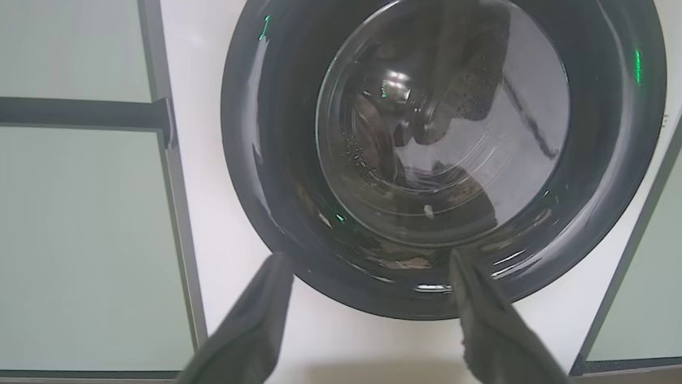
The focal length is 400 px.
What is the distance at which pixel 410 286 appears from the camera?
1.706 ft

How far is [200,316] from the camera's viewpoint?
59.0 cm

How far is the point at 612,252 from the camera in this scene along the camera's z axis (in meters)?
0.55

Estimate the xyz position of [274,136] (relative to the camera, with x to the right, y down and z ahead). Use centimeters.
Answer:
(-7.2, -6.1, 45.3)

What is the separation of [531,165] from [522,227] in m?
0.08

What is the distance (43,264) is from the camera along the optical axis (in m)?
0.55

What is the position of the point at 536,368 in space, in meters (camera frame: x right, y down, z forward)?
(0.033, 0.030, 0.064)

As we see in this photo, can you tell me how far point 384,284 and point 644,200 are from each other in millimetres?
393

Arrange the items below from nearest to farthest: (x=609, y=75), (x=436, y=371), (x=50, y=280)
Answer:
(x=609, y=75) → (x=50, y=280) → (x=436, y=371)

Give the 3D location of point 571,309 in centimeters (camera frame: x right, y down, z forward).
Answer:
(36.6, 18.7, 59.3)

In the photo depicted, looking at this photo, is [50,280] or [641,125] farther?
[50,280]

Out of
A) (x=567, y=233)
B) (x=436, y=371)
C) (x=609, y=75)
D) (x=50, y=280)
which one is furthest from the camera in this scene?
(x=436, y=371)

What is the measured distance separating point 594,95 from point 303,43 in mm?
331

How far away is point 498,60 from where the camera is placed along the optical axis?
0.45 metres

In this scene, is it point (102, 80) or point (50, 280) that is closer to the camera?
point (102, 80)

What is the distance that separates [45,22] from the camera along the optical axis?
0.43 m

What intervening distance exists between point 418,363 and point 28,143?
600mm

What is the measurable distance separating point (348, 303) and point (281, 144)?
8.79 inches

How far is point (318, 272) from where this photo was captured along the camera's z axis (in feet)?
1.67

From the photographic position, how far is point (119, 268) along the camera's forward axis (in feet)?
1.82

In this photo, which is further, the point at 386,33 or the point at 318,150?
the point at 318,150

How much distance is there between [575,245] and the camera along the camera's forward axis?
1.612 ft

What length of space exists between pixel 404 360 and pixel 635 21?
548mm
